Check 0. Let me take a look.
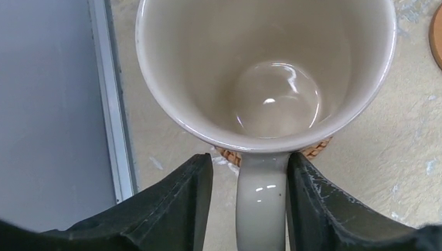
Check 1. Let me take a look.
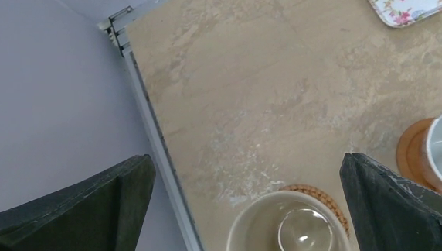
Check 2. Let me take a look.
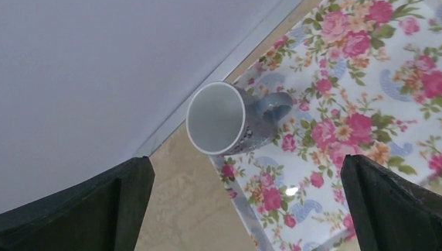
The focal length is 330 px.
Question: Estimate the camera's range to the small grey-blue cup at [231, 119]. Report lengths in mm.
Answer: 315 millimeters

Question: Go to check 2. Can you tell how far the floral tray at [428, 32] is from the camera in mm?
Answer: 286 millimeters

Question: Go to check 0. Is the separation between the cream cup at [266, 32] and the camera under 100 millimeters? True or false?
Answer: false

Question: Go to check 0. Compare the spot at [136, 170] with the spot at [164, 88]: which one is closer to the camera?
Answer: the spot at [164, 88]

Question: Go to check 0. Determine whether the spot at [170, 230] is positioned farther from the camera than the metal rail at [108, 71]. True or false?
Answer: false

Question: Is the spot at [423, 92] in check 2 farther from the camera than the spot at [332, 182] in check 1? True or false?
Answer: false

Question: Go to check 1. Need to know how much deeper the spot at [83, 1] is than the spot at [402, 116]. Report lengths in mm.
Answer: 153 millimeters

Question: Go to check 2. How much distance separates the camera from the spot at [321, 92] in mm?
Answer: 344 millimeters

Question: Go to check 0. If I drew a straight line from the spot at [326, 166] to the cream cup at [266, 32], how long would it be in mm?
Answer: 117 millimeters

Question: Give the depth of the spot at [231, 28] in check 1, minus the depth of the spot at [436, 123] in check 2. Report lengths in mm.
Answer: 191 millimeters

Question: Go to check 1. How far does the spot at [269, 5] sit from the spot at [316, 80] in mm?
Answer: 133 millimeters

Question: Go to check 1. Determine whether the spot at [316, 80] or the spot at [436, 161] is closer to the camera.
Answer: the spot at [436, 161]

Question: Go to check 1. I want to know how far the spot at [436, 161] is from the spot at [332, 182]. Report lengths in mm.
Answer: 116 millimeters

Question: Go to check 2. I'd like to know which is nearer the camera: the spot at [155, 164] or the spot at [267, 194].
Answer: the spot at [267, 194]

